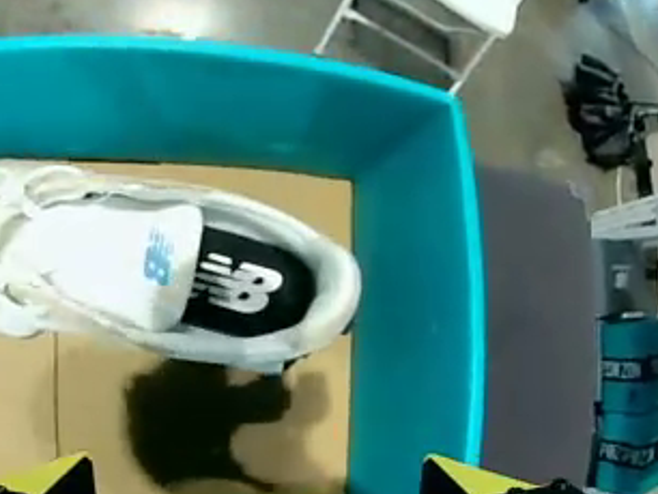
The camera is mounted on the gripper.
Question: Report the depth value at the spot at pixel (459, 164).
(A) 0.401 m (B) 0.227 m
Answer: (B)

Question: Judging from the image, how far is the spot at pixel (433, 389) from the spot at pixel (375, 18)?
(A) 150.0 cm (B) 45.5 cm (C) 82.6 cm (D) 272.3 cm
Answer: (A)

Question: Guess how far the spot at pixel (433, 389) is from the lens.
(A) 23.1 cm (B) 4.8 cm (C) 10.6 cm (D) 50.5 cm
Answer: (A)

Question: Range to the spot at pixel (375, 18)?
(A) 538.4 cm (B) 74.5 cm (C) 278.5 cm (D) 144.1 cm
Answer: (D)

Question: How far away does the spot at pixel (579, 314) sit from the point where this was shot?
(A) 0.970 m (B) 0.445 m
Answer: (B)

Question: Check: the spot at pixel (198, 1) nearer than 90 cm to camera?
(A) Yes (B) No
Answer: (B)

